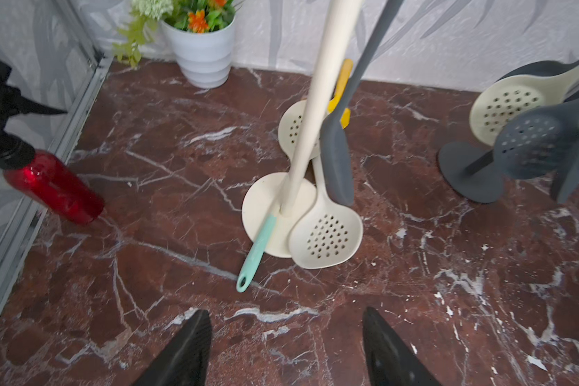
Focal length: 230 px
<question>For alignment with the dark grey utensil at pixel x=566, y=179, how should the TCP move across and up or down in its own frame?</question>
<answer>38.0 cm right, 4.6 cm down</answer>
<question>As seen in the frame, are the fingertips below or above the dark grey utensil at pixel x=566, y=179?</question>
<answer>below</answer>
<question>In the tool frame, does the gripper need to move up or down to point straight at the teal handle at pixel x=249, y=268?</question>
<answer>down</answer>
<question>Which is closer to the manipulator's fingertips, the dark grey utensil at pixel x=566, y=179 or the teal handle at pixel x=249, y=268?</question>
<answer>the teal handle</answer>
